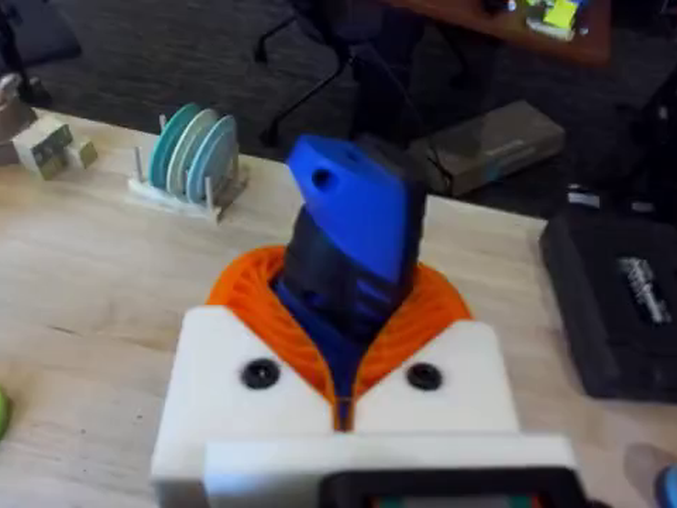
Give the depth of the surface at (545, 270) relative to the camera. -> The camera is 68.1 cm from the surface at (545, 270).
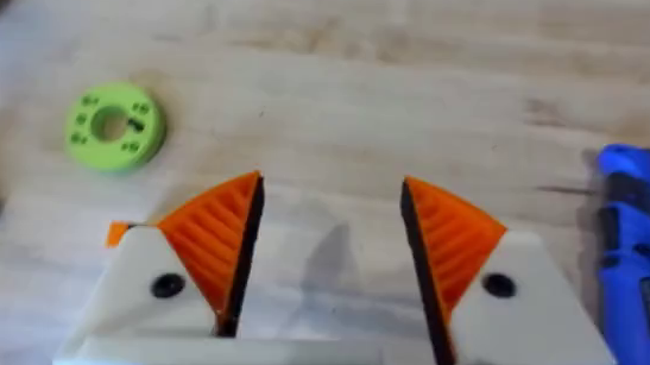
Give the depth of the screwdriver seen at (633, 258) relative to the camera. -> The camera is 33.1 cm from the screwdriver seen at (633, 258).
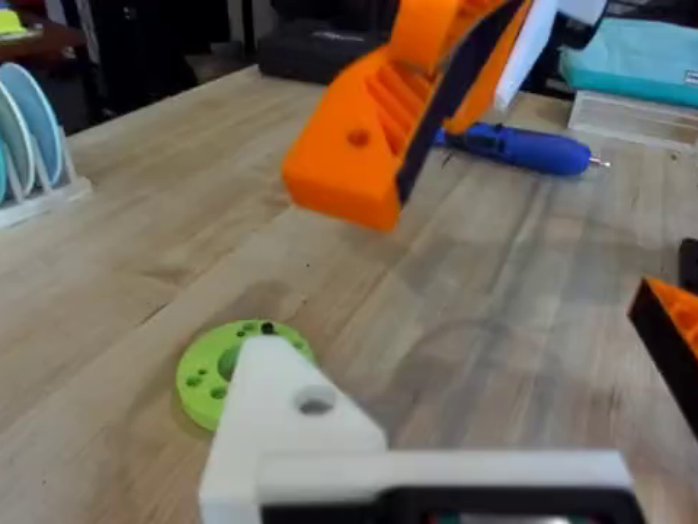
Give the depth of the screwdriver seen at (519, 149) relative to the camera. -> The camera is 64.0 cm from the screwdriver seen at (519, 149).
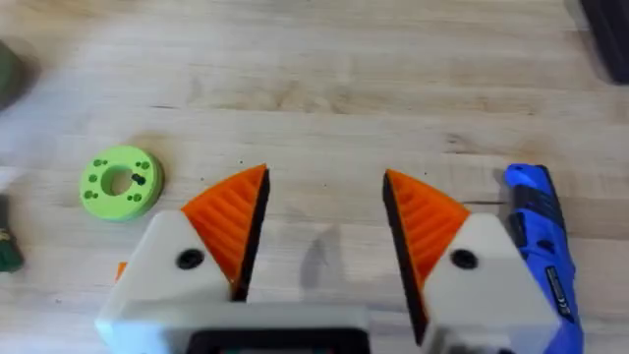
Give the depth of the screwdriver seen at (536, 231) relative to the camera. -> The camera is 35.8 cm from the screwdriver seen at (536, 231).
